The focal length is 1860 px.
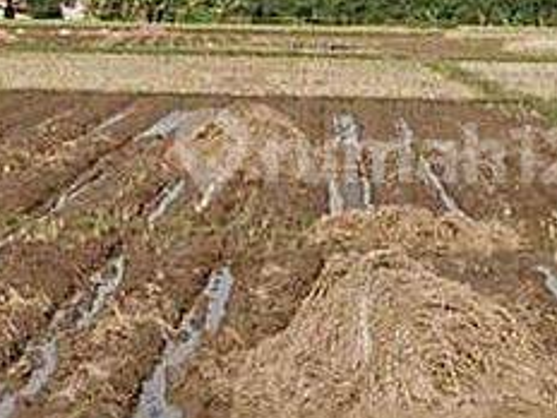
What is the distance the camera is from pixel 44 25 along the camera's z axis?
259ft

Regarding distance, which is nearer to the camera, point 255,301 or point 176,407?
point 176,407

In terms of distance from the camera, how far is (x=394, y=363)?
1021cm

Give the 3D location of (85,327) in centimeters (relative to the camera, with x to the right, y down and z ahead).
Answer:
(-130, 80, 1264)

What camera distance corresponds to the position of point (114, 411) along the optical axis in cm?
1015

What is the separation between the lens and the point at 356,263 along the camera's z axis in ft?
38.8

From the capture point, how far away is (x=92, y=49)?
58.0 m

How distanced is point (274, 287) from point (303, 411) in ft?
13.7

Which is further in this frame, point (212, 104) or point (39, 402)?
point (212, 104)

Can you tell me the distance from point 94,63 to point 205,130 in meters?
24.5

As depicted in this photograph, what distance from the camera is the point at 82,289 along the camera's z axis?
14376mm

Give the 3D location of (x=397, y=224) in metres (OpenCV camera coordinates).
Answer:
(1.07, 0.14, 16.63)

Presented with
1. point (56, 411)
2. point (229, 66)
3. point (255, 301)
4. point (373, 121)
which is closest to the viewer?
point (56, 411)

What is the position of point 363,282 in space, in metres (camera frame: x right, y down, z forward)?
(0.51, 0.44, 11.13)

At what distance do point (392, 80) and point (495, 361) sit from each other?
34.6m

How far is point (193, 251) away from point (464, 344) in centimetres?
614

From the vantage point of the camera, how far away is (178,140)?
82.4 feet

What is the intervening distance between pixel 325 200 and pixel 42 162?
4.87m

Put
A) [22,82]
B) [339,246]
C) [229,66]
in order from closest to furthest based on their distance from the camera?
[339,246]
[22,82]
[229,66]

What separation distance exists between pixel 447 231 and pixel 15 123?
14376 millimetres

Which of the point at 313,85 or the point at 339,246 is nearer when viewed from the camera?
the point at 339,246

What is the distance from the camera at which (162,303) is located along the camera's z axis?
43.8 ft

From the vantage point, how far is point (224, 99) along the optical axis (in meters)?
37.4
